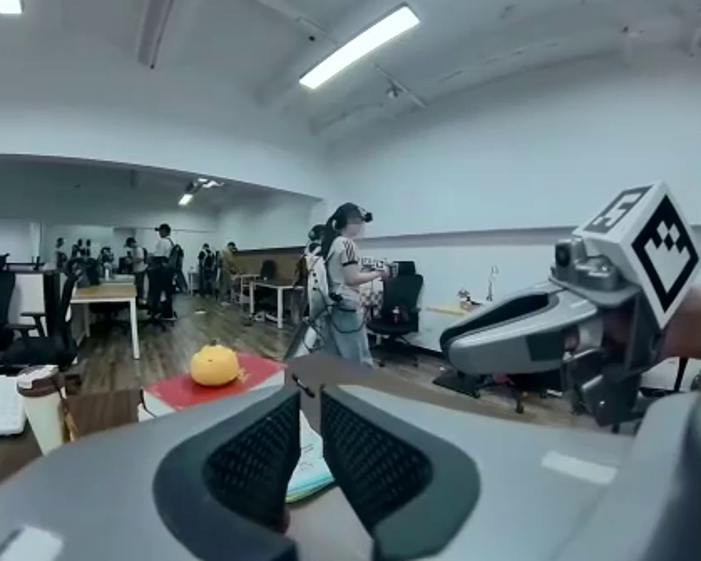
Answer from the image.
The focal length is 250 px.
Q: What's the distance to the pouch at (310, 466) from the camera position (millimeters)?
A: 397 mm
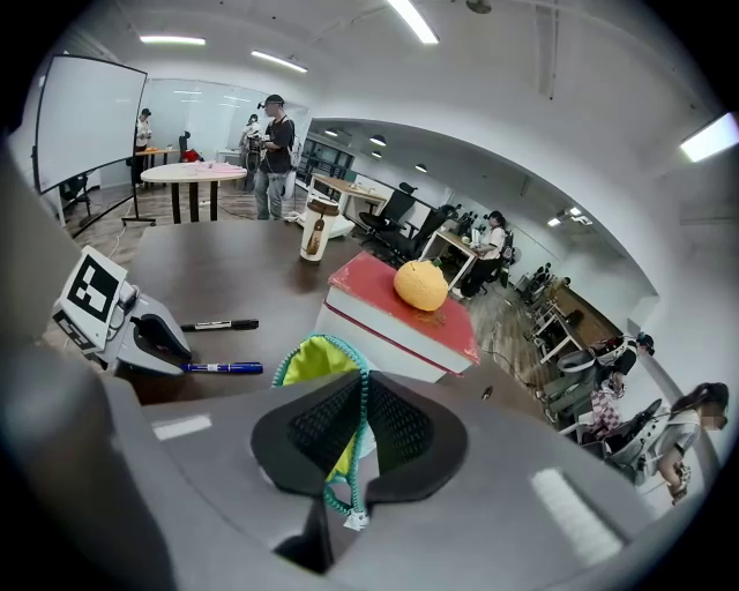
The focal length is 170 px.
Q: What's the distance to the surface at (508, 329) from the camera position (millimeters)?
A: 2710 mm
